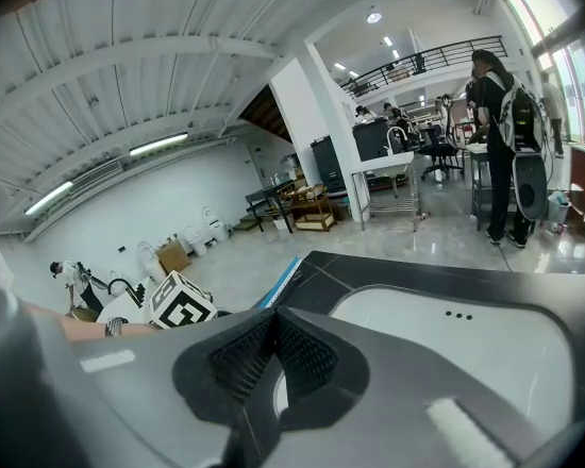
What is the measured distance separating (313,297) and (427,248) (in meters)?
1.582

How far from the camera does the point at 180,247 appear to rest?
3024 millimetres

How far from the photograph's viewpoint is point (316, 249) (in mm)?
2084

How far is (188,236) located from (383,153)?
4.415 m

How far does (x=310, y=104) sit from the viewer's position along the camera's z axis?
2641 mm

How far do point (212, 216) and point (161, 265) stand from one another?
73.42 inches

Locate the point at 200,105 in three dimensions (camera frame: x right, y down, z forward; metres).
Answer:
(-1.712, -2.466, 2.286)

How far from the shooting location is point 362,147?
6.964 feet

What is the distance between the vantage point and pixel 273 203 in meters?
3.528

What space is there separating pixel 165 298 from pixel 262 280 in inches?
70.67

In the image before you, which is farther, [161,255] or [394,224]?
[161,255]

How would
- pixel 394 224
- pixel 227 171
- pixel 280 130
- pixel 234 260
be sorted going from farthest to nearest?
pixel 227 171, pixel 280 130, pixel 234 260, pixel 394 224

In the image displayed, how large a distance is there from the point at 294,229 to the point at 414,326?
2767 mm

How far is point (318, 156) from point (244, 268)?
2.174 meters

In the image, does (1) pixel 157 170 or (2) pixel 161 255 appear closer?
(2) pixel 161 255

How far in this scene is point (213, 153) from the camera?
13.468 feet

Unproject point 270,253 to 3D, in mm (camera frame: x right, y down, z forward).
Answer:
(-331, 302, 2433)

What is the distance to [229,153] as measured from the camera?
442.3cm

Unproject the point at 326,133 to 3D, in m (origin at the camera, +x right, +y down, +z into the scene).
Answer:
(0.713, -2.041, 2.961)

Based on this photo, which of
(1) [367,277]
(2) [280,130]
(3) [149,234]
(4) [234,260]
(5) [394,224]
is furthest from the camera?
(2) [280,130]

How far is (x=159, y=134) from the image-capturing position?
7.813 feet

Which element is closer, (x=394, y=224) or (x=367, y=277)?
(x=367, y=277)

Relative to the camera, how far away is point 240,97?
2404mm
